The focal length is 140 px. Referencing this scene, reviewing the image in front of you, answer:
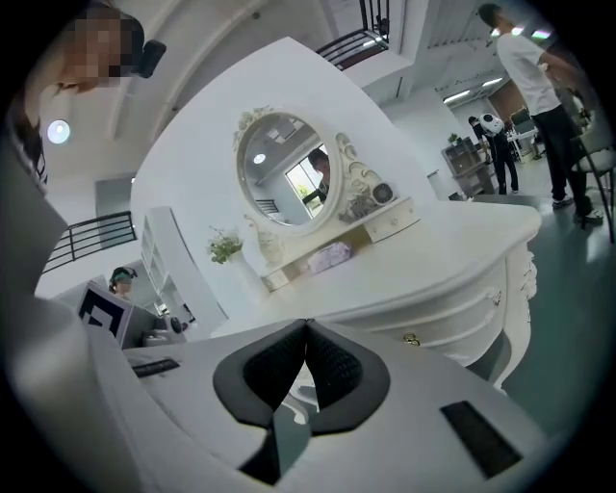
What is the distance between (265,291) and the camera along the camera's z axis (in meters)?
0.591

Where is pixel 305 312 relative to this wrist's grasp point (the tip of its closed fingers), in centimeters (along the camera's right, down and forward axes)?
(0.0, 8.7, 18.4)

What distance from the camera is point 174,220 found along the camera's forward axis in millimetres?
1072

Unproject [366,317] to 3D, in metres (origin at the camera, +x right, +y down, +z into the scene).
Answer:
(0.087, 0.108, 0.200)

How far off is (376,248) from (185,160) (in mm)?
1396

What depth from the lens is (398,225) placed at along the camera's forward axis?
39.2 centimetres

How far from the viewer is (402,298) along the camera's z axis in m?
0.172

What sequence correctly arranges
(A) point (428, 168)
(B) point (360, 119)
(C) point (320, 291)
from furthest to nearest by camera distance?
(A) point (428, 168) → (B) point (360, 119) → (C) point (320, 291)

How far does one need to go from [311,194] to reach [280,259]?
0.352 meters

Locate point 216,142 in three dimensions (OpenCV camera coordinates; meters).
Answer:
(-0.552, -0.615, 0.667)

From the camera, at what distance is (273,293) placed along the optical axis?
1.948 feet

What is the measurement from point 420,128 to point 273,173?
3.472 meters

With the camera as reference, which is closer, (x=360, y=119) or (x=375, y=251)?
(x=375, y=251)

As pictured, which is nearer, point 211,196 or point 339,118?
point 339,118

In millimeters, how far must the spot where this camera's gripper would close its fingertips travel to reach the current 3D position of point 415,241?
316

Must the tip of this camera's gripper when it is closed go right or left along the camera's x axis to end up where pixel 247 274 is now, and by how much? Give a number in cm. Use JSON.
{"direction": "left", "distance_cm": 25.0}

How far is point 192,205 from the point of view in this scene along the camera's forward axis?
90.1cm

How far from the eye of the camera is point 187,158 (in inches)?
31.64

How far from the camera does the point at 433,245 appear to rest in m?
0.227

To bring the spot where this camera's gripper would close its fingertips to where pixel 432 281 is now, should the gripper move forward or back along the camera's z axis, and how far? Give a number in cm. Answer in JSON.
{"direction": "forward", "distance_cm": 5.2}

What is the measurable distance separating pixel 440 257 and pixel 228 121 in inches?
41.65

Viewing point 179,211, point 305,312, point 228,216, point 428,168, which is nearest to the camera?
point 305,312

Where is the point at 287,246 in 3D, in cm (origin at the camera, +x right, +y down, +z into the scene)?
(-10.5, 0.3, 69.4)

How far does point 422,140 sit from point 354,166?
10.611 feet

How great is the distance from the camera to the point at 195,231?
968mm

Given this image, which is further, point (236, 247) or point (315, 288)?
point (236, 247)

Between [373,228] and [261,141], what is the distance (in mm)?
665
